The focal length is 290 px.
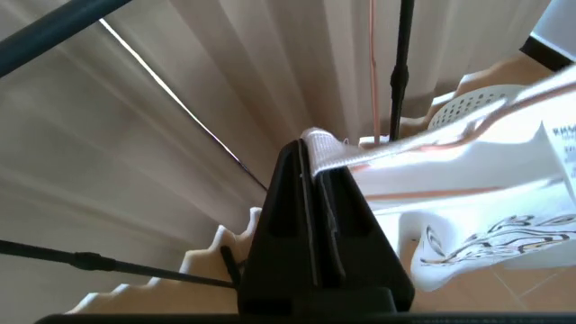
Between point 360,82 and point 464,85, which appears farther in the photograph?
point 464,85

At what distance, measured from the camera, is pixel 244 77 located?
0.753 m

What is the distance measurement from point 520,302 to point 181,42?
132.8 centimetres

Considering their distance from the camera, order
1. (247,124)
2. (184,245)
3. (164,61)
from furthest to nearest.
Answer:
(184,245)
(247,124)
(164,61)

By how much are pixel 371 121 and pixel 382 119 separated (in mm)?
49

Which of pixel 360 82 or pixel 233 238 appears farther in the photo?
pixel 233 238

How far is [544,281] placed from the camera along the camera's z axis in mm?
1019

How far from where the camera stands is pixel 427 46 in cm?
98.4

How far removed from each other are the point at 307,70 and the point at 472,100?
0.650m

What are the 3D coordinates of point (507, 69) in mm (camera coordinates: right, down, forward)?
(1013, -422, 1330)

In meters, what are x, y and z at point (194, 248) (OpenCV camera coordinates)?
(-0.415, 0.398, 1.346)

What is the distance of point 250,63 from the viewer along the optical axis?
28.75 inches

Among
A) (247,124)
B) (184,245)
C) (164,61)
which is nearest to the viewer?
(164,61)

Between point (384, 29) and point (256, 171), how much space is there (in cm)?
63.3

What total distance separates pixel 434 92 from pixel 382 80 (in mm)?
425

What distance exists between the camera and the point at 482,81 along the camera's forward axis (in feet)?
4.369

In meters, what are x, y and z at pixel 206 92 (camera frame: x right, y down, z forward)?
(-0.197, -0.175, 0.735)

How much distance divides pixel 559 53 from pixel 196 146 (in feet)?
5.064

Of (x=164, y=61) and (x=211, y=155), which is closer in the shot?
(x=164, y=61)

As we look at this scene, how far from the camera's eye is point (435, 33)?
3.108ft

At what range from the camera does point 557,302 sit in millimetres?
986

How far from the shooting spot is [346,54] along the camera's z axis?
0.843m

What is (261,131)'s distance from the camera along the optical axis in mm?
949
